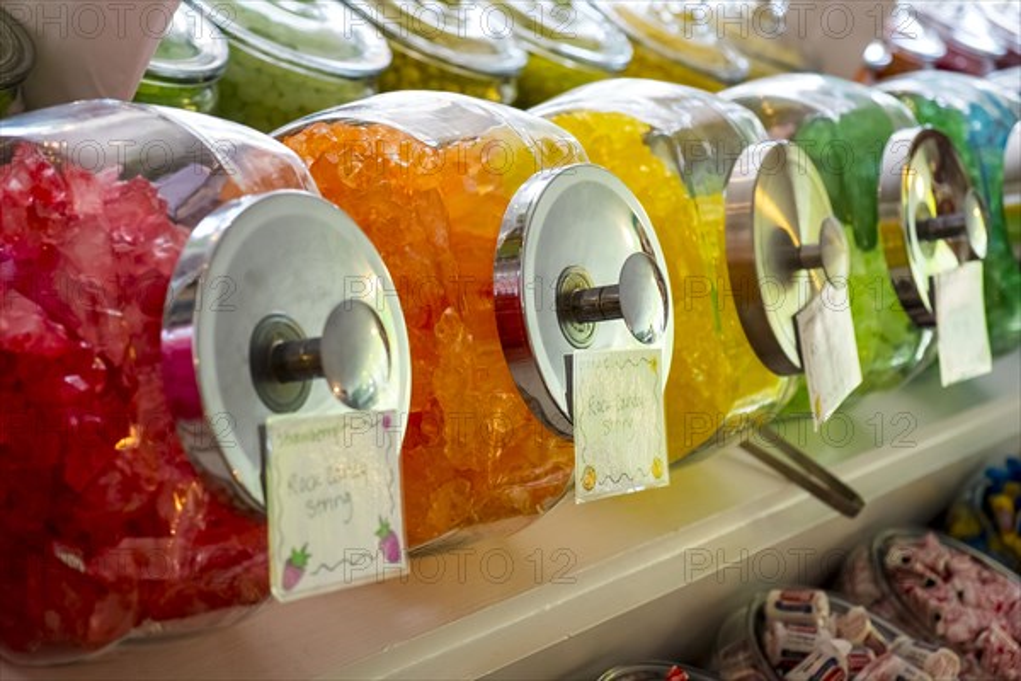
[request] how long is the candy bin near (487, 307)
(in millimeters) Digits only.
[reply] 222
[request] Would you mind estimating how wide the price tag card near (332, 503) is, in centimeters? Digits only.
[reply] 5.9
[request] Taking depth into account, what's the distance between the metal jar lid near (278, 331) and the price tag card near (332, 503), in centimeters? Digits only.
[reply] 7.8
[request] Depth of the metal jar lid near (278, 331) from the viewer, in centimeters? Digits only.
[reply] 88.5
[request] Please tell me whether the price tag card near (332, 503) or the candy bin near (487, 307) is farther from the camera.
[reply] candy bin
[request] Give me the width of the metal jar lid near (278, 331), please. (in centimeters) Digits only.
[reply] 12.7
